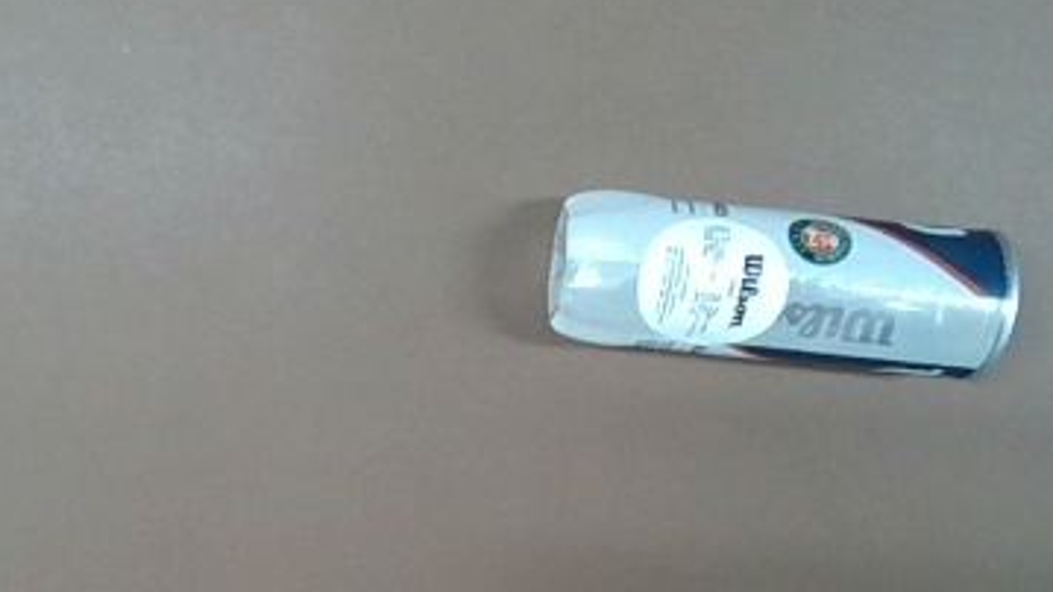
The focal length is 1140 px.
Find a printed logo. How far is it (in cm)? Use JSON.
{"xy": [819, 238], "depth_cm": 53.4}
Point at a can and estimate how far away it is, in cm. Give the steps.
Location: (649, 274)
Endpoints: (554, 262), (1015, 310)
Size in the image = √((1015 − 554)² + (310 − 262)²) = 463 px
Actual size ≈ 22.1 cm
Distance from the camera = focal length × actual size ÷ size in the image = 1140 × 22.1 ÷ 463 = 54.4 cm
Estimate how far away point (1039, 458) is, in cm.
61.6
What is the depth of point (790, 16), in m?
0.580
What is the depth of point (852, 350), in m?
0.546
